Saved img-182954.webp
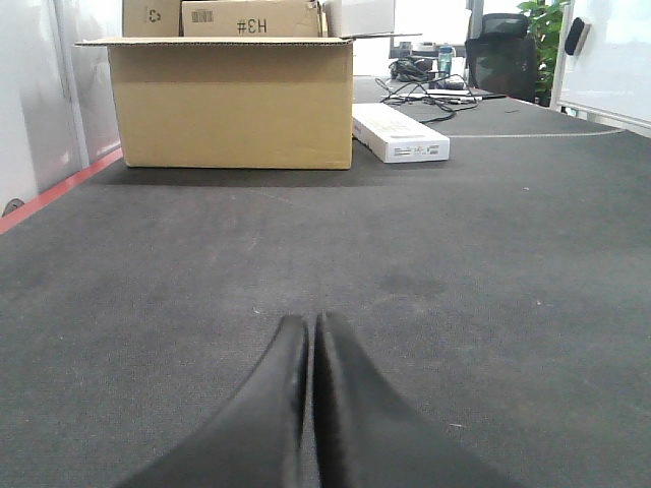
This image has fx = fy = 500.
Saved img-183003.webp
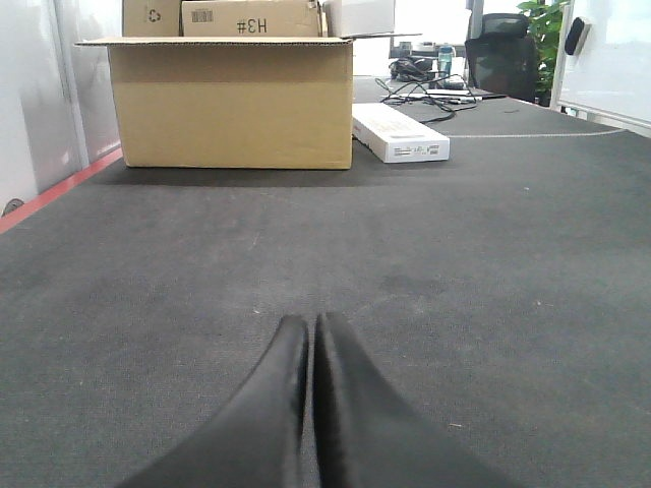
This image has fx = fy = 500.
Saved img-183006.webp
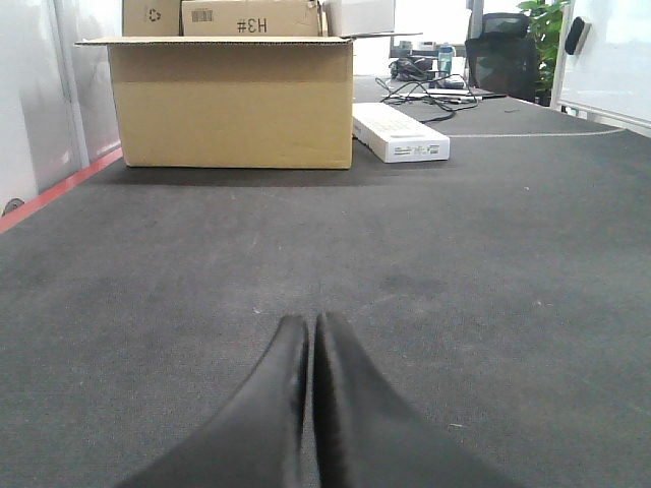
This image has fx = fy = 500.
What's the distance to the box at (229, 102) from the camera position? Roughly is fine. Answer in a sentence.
The range from the camera to the box at (229, 102) is 926 mm.
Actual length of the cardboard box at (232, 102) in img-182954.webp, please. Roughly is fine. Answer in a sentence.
The maximum extent of the cardboard box at (232, 102) in img-182954.webp is roughly 436 mm.
